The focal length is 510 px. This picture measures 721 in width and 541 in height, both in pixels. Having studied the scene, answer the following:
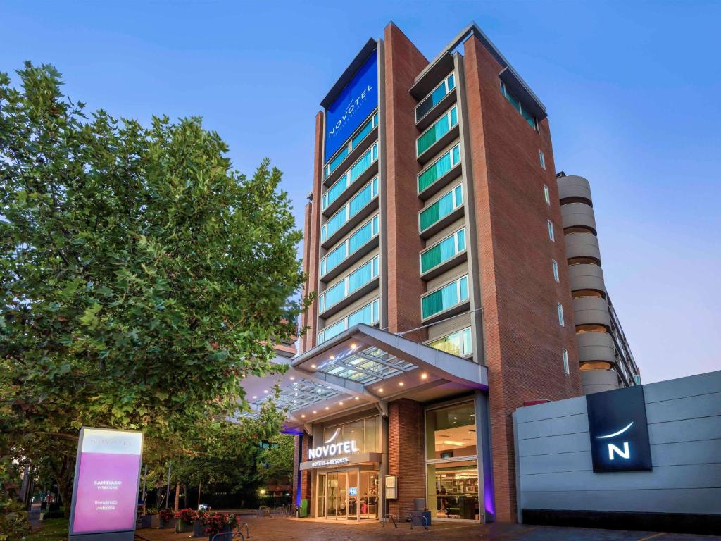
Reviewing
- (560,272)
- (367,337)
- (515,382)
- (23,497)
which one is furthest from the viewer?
(23,497)

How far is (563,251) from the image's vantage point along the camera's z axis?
3569 cm

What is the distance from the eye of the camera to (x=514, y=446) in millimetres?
22531

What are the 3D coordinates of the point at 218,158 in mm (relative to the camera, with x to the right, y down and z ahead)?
(-3555, -2796, 12680)

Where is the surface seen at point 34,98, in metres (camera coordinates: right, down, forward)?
(-7.04, -3.72, 10.95)

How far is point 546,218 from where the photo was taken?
34312 mm

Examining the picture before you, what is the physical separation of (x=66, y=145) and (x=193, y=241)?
3.28 metres

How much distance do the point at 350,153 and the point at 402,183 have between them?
8682 millimetres

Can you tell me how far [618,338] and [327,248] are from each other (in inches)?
1623

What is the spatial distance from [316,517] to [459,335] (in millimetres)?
15119

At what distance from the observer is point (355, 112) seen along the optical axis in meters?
40.7

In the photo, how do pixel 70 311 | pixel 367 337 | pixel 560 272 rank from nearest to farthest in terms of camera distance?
pixel 70 311 < pixel 367 337 < pixel 560 272

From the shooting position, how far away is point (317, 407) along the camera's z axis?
3072 cm

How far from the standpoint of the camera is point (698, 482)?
627 inches

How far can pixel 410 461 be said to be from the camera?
85.2 ft

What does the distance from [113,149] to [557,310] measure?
26.8 metres

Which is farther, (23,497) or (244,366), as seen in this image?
(23,497)

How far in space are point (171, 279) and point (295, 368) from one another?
13.7m

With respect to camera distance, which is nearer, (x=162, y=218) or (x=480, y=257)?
(x=162, y=218)

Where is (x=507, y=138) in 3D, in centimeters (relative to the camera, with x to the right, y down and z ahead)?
(947, -851, 3262)

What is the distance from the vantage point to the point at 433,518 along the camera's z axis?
83.6ft

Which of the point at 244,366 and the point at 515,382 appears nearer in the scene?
the point at 244,366

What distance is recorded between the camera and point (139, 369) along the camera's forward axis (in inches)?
415
